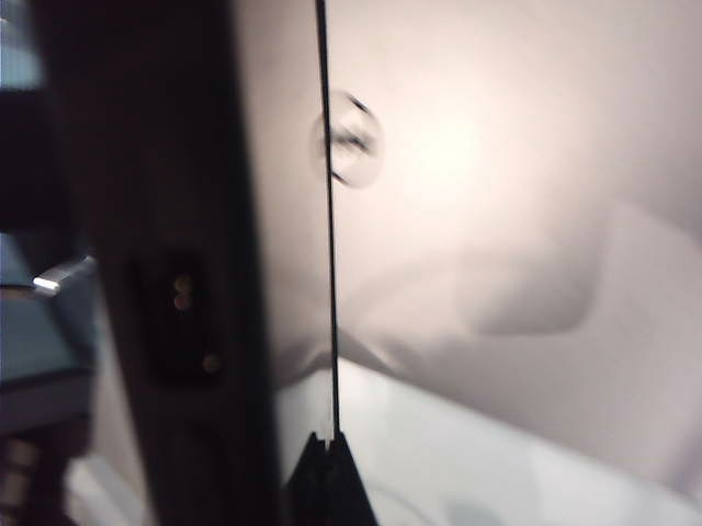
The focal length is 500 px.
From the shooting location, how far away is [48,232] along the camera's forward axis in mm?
1472

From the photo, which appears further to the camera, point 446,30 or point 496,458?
point 496,458

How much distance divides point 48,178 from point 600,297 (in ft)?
5.011

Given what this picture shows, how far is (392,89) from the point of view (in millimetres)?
225

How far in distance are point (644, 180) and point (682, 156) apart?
0.012m

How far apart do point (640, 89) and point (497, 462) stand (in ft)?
0.555

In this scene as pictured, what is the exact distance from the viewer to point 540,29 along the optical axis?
17.6 cm

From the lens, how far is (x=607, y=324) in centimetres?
17.4

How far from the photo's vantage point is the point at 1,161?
4.259 feet

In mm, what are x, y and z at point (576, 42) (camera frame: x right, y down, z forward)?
(73, -74, 168)

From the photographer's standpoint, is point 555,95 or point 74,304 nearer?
point 555,95

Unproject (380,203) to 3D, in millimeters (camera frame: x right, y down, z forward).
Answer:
(11, -28, 240)

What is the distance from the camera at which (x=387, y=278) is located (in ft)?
0.800

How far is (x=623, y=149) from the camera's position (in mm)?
163

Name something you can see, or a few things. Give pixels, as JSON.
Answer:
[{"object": "phone", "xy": [163, 275]}]

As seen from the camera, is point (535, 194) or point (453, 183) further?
point (453, 183)

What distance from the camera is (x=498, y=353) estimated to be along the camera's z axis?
0.206 meters

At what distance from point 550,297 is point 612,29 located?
92mm
